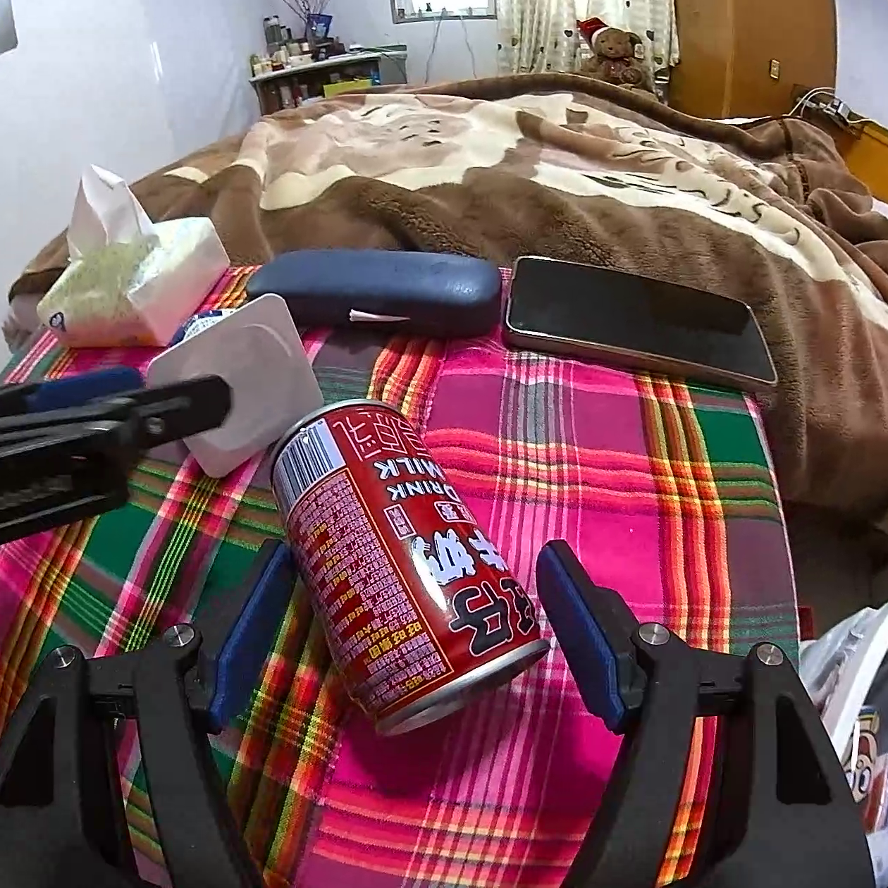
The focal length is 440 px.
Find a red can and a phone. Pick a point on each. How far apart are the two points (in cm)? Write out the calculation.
Red can: pixel (426, 619), depth ~ 8.6 cm
Phone: pixel (563, 307), depth ~ 21.1 cm
Difference in the image plane ~ 13.2 cm
Depth difference = 21.1 - 8.6 = 12.5 cm
Total distance = sqrt(difference in the image plane**2 + depth difference**2) = sqrt(13.2**2 + 12.5**2) = 18.2 cm
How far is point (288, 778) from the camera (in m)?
0.10
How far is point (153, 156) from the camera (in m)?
1.23
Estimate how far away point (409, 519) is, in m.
0.10
